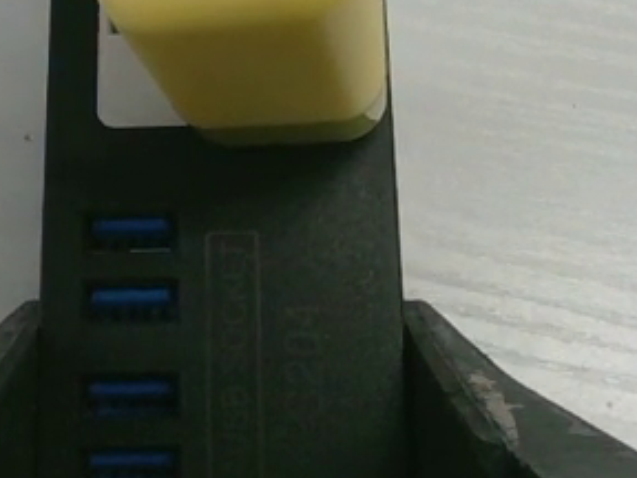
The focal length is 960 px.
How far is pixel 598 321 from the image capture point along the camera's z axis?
0.164m

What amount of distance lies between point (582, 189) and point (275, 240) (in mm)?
69

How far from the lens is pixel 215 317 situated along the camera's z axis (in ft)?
0.409

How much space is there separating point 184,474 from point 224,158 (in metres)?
0.041

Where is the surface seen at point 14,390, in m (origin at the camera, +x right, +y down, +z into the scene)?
(-0.036, 0.018, 0.111)

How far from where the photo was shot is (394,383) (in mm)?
124

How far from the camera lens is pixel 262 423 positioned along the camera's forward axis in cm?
12.2

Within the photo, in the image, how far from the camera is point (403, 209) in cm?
16.9

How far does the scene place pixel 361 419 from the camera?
123 millimetres

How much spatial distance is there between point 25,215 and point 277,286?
6.5 centimetres

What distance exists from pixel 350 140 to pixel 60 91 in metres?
0.041

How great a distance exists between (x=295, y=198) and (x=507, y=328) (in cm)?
5.4

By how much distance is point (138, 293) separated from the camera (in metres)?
0.126

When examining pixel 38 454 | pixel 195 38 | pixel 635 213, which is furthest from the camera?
pixel 635 213

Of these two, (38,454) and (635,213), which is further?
(635,213)

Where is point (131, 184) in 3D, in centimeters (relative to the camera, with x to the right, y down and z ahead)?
(-2.5, -0.7, 12.7)

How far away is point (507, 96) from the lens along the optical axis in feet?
0.576

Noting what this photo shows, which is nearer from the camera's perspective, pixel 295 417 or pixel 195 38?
pixel 195 38

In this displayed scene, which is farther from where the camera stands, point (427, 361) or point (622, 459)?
point (427, 361)

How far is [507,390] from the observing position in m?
0.108

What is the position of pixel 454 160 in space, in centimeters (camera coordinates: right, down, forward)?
(2.4, -1.4, 17.2)

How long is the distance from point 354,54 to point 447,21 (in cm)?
8.5

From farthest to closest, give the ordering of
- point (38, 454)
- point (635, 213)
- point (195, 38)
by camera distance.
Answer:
point (635, 213) > point (38, 454) > point (195, 38)
